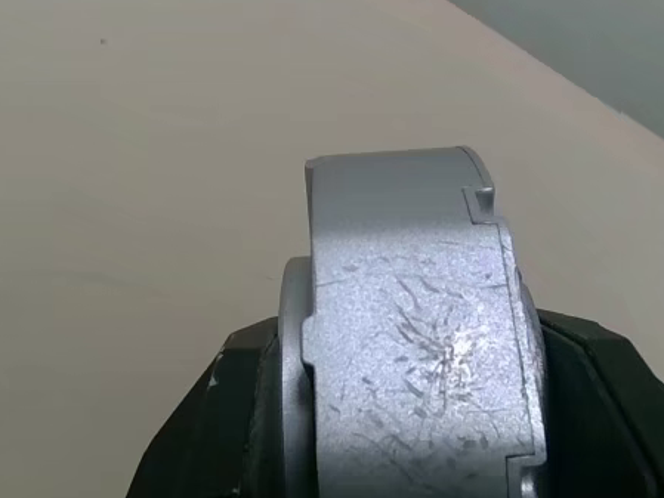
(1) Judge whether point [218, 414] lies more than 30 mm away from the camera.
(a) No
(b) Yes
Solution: b
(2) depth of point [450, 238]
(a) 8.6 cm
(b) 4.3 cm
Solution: a
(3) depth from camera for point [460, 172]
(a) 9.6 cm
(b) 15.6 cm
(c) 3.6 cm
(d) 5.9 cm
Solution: a
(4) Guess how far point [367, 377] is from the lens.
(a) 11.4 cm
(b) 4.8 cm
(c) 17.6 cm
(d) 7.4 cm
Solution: d
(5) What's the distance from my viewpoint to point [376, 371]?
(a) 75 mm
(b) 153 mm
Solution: a
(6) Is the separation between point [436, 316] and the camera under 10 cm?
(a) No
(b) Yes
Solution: b
